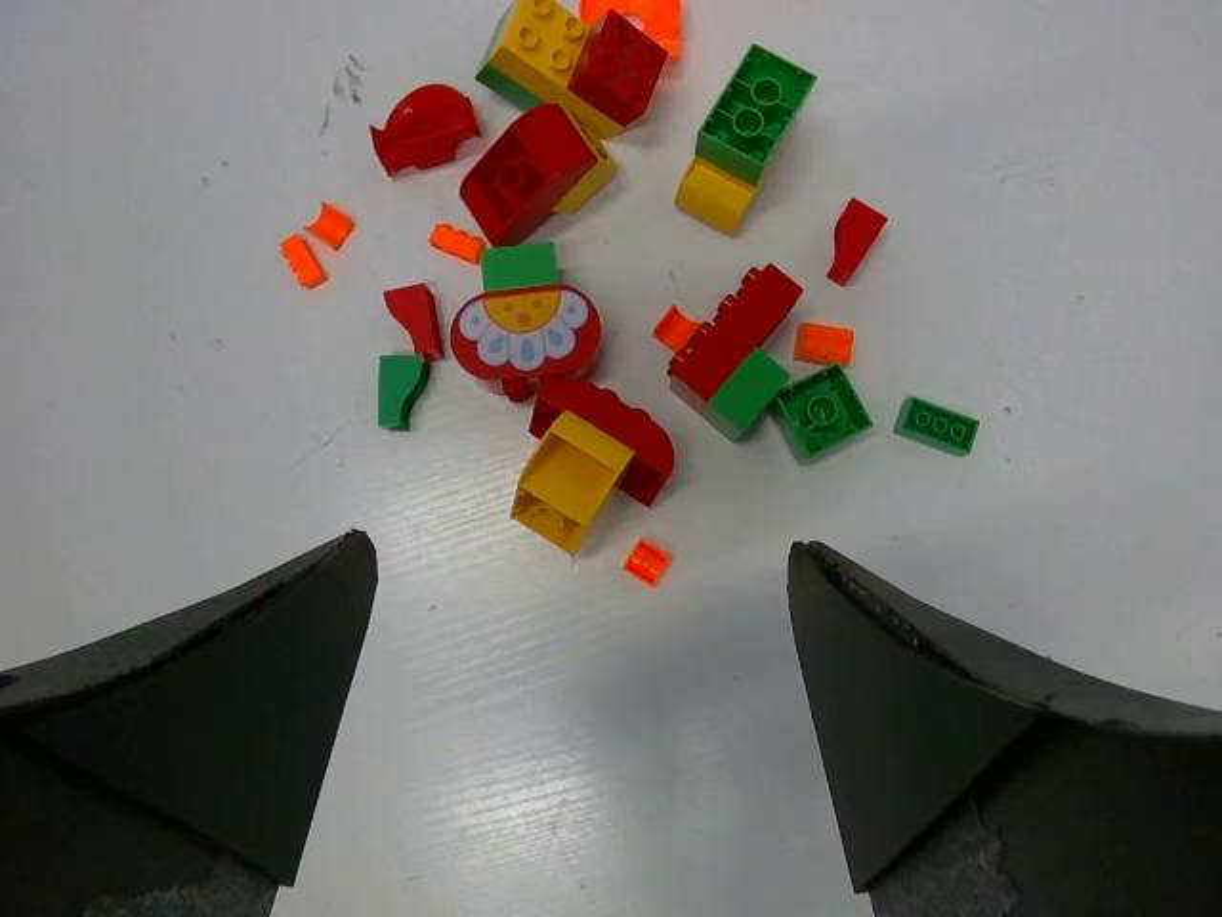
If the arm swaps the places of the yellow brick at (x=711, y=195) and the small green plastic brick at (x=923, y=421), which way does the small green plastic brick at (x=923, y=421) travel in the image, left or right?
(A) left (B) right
A
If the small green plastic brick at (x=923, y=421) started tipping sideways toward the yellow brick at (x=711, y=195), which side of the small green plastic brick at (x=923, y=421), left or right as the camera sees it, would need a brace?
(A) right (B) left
B
